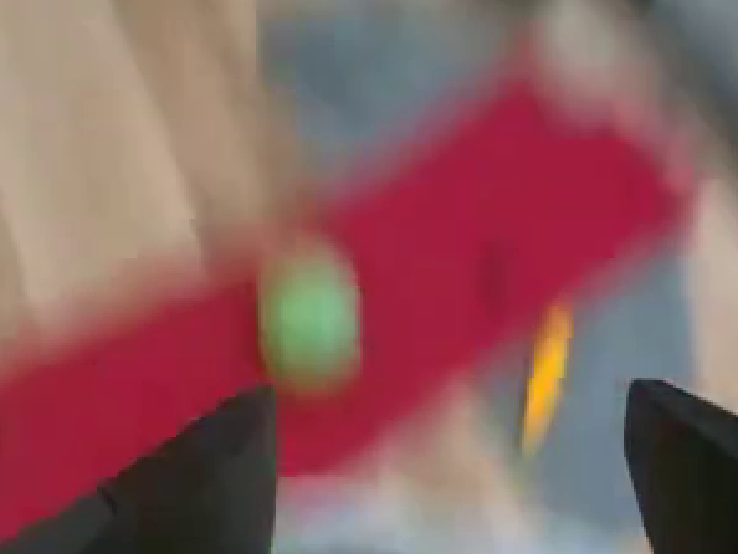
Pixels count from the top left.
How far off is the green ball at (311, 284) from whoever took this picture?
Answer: 37.7 centimeters.
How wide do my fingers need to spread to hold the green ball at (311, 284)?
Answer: The green ball at (311, 284): about 4.5 centimeters.
